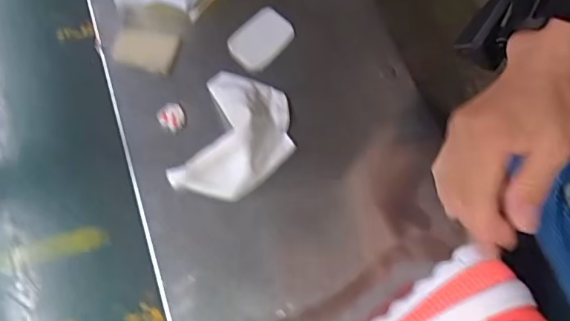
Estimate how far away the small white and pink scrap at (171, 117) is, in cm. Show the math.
Edges: (156, 117), (186, 117)
Physical span ≈ 2.6 cm
Span in the image = 186 - 156 = 30 px
Focal length ≈ 510 px
Depth = focal length × physical span / span in the image = 510 × 2.6 / 30 = 44.2 cm
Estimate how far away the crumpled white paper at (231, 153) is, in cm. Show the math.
Edges: (268, 85), (215, 199)
Physical span ≈ 10.6 cm
Span in the image = √((268 - 215)² + (199 - 85)²) = 126 px
Depth = focal length × physical span / span in the image = 510 × 10.6 / 126 = 42.9 cm
